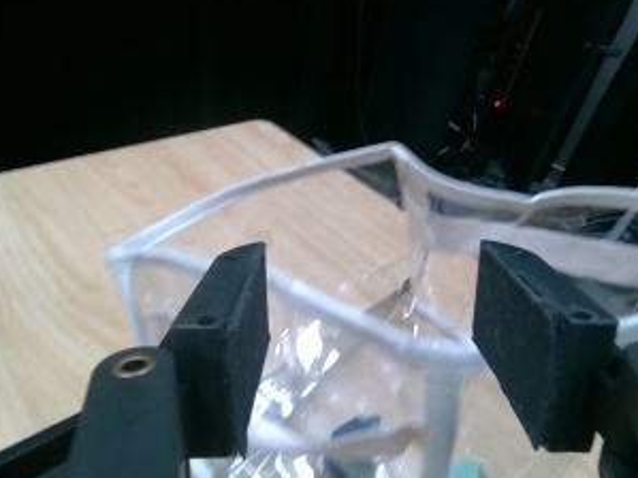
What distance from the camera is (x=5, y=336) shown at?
0.351 meters

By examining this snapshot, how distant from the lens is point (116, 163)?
557 millimetres

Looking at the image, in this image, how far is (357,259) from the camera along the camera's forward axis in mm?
485

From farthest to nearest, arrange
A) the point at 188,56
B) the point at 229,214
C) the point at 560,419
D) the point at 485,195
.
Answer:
the point at 188,56 > the point at 229,214 > the point at 485,195 > the point at 560,419

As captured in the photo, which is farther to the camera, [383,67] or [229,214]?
[383,67]

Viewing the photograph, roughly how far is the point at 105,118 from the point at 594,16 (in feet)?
4.884

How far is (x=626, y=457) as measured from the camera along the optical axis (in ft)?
0.206

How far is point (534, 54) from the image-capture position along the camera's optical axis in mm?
1839

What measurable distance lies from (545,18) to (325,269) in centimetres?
181.4

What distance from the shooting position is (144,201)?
1.663 feet

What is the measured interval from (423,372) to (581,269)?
0.202 meters

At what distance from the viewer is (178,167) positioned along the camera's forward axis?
1.873 ft

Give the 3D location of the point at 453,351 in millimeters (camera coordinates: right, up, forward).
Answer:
(41, -34, 139)

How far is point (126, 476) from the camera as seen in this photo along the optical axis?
4.8cm

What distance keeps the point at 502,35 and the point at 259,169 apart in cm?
170.3

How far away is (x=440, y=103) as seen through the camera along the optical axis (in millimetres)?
1537

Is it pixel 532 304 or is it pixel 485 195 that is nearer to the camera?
pixel 532 304

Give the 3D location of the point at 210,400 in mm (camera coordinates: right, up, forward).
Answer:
(-17, -25, 72)

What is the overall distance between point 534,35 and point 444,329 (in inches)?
71.60

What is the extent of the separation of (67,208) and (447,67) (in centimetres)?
130.4

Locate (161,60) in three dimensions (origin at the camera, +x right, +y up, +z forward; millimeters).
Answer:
(-468, 529, 1394)

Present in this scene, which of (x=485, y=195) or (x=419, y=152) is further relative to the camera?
(x=419, y=152)

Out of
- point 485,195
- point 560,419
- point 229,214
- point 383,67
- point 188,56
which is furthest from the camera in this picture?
point 383,67
